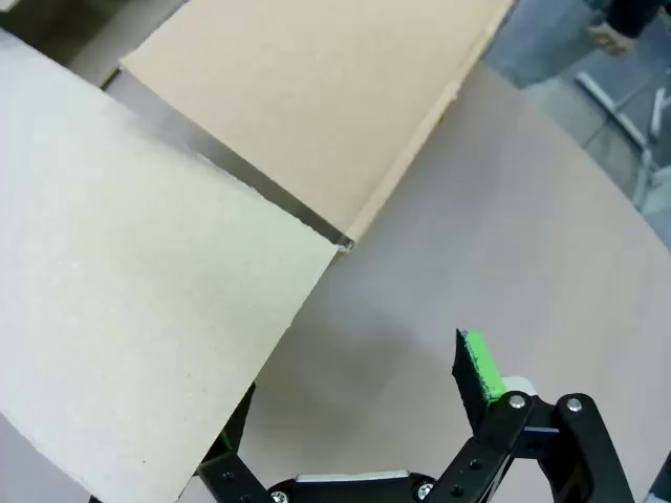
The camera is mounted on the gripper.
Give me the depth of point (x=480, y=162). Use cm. The z-distance from the camera to point (x=480, y=162) is 28.1 centimeters.
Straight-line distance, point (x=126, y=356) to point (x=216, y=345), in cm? The distance from point (x=126, y=356) to point (x=216, y=345) is 3.1 centimeters.
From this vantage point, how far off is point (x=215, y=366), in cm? Point (x=215, y=366) is at a depth of 11.4 centimeters.
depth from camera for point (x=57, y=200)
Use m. The distance from the camera to point (x=57, y=200) is 0.117 meters.
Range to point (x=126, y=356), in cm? From the viewpoint of this photo, point (x=126, y=356) is 11.0 centimeters away.
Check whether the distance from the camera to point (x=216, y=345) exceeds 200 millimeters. nope
